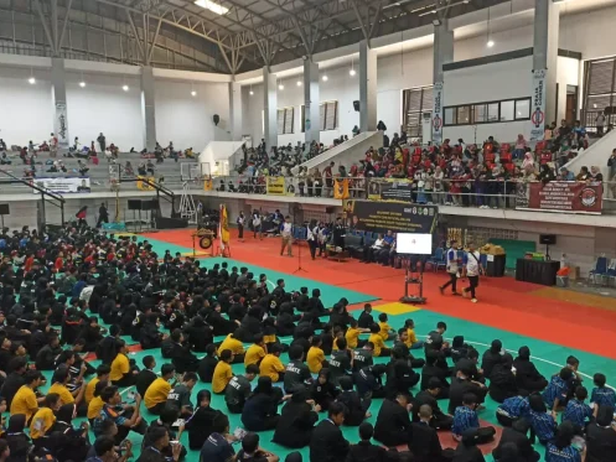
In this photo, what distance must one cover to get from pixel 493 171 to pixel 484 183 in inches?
45.0

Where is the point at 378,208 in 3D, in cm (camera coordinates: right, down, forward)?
(247, -78, 2008)

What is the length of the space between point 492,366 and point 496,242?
14487 mm

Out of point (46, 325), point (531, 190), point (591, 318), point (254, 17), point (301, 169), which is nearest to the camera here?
point (46, 325)

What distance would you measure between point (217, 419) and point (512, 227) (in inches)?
702

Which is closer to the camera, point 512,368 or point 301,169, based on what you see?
point 512,368

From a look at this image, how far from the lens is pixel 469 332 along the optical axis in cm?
1504

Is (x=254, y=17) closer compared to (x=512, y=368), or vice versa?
(x=512, y=368)

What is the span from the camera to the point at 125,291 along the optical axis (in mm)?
16072

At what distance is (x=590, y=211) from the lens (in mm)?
18048

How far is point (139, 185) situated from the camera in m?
41.4

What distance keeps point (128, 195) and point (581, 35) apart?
2983 cm

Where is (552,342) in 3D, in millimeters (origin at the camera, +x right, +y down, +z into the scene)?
(6082, 2781, 14030)

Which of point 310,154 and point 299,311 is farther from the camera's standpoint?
point 310,154

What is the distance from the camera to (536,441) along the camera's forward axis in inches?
345

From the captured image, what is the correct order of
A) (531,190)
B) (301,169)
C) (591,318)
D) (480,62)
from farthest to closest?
(301,169), (480,62), (531,190), (591,318)

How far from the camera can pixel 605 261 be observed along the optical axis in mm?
19962

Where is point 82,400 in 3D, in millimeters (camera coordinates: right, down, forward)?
(-3778, 2855, 10016)

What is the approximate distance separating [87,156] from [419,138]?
81.1 feet

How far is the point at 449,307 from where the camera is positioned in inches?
698

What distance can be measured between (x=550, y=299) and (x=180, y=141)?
41.0 m

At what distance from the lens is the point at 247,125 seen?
55.0 meters

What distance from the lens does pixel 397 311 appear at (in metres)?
17.4
